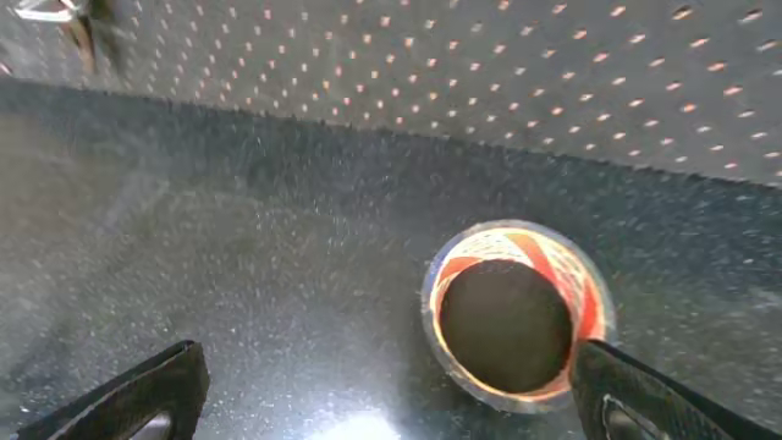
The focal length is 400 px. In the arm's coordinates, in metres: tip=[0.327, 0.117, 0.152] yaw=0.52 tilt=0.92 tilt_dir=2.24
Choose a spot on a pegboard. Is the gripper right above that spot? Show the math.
Pegboard: pixel (633, 83)
Where the gripper would land: (437, 377)
Offset right in the image ≈ 0.113 m
Offset up in the image ≈ 0.145 m
Image right, in the arm's axes = (cos(yaw), sin(yaw)) = (cos(0.52), sin(0.52)) = (0.868, 0.497)
Image up, in the arm's axes = (-sin(yaw), cos(yaw)) = (-0.497, 0.868)
Move = offset right × image right + offset up × image up = 0.113 × (0.868, 0.497) + 0.145 × (-0.497, 0.868) = (0.026, 0.182) m
New position = tip + move = (0.327, 0.117) + (0.026, 0.182) = (0.353, 0.299) m
Distance to move = √(0.026² + 0.182²) = 0.184 m
Lined up (within 0.02 m)? 0.184 ≥ 0.02, so no
